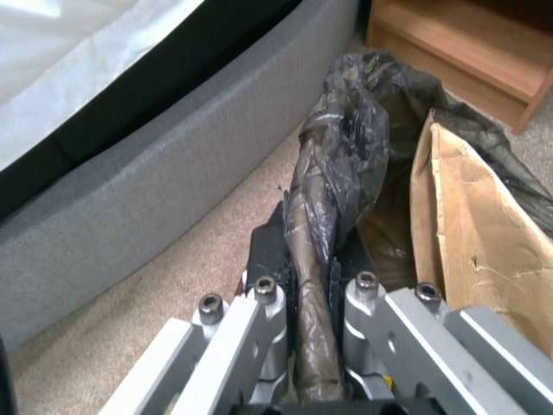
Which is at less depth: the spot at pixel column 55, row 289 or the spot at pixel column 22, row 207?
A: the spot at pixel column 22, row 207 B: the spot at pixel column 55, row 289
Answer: A
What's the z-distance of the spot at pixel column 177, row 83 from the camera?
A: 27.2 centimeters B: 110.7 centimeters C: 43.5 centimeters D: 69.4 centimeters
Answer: C
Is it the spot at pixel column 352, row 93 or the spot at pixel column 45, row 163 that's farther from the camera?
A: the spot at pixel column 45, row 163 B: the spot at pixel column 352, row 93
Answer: A
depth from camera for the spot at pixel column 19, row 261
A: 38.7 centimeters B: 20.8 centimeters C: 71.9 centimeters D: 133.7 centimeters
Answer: A
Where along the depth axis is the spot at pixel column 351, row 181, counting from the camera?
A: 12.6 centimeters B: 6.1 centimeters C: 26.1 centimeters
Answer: A
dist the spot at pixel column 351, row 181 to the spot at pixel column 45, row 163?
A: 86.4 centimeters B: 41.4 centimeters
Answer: B
